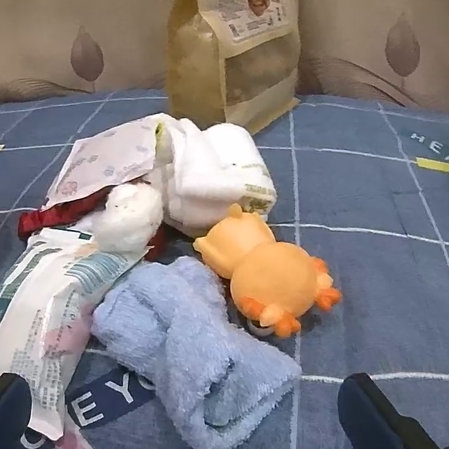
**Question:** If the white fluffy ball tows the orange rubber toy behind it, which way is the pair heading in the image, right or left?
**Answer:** Left

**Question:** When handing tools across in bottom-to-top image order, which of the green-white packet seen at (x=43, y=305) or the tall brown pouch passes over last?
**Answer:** The tall brown pouch

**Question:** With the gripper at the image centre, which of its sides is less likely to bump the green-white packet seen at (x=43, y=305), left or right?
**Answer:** Right

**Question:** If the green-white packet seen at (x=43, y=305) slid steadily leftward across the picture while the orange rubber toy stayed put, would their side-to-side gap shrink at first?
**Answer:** No

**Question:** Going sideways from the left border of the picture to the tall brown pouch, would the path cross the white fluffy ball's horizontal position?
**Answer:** Yes

